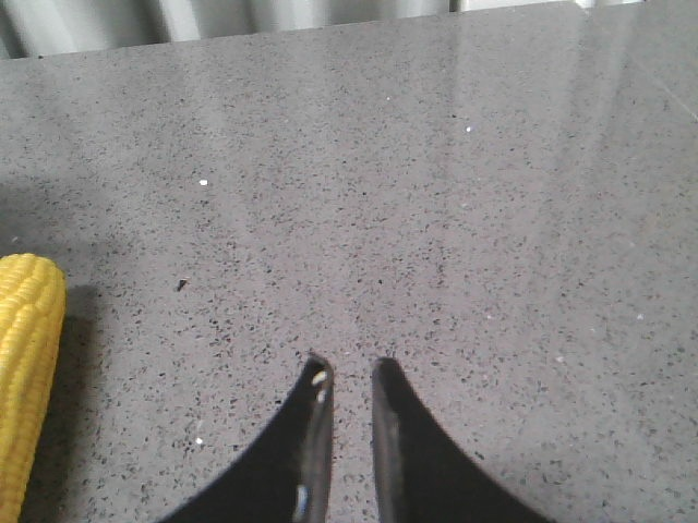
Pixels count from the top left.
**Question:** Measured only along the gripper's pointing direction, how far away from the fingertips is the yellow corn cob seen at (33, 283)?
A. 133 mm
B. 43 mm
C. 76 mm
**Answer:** A

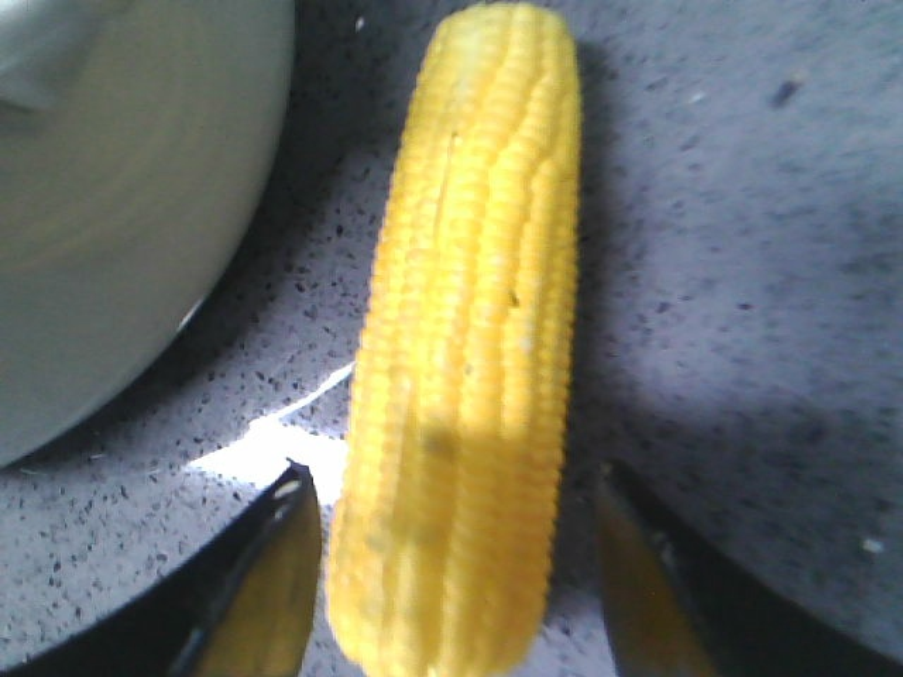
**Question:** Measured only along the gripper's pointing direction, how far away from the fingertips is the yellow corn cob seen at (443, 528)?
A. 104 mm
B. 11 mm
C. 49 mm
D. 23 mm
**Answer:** B

